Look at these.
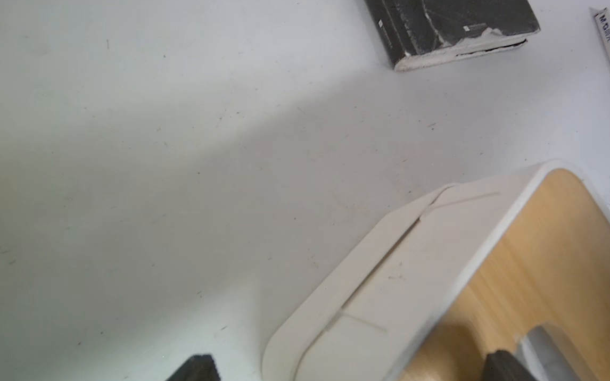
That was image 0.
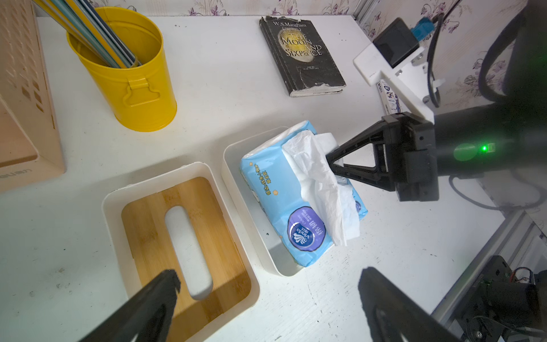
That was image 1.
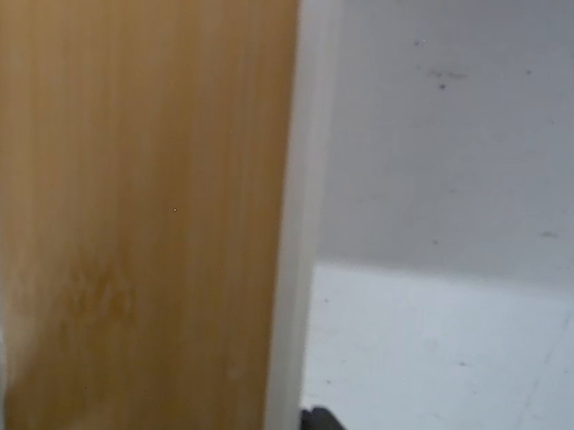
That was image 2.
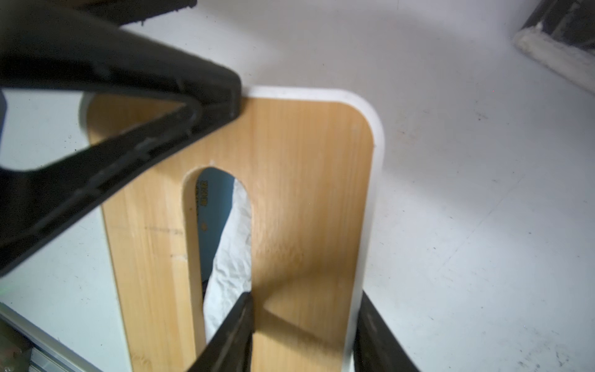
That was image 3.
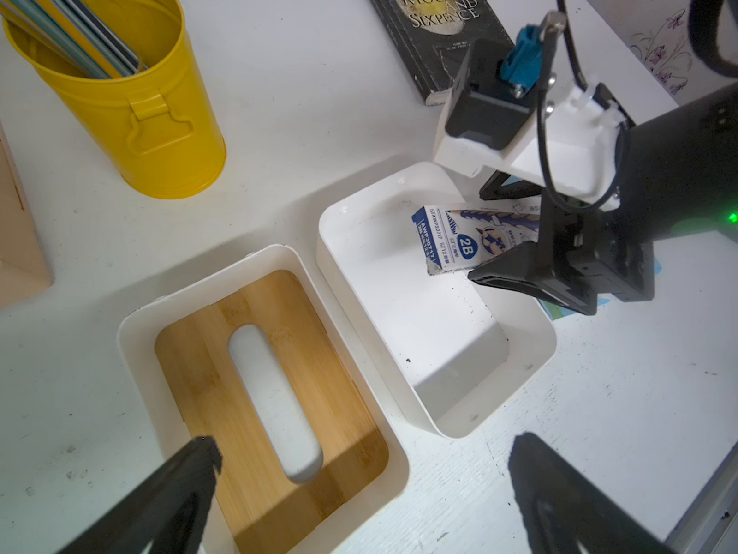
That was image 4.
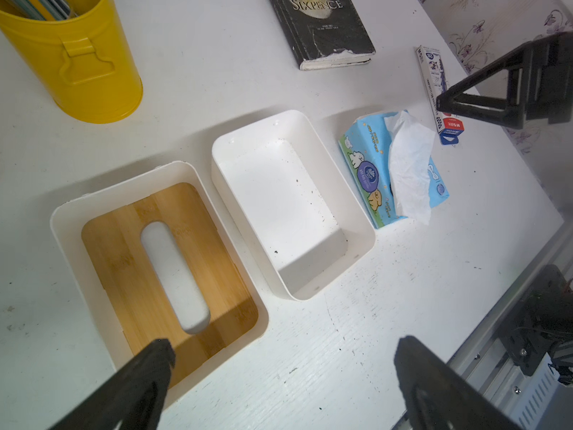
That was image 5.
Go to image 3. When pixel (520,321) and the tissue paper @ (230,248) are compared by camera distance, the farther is pixel (520,321).
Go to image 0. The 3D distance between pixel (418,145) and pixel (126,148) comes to 17.3 cm.
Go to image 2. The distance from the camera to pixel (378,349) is 14.5 cm.
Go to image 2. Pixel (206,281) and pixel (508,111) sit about 9.5 cm from each other.
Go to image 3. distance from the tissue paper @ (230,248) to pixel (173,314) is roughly 3.8 cm
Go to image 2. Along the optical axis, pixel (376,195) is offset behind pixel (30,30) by 7.6 cm.
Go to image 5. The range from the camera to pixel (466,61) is 60.6 cm.
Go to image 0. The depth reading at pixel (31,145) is 18.1 cm.
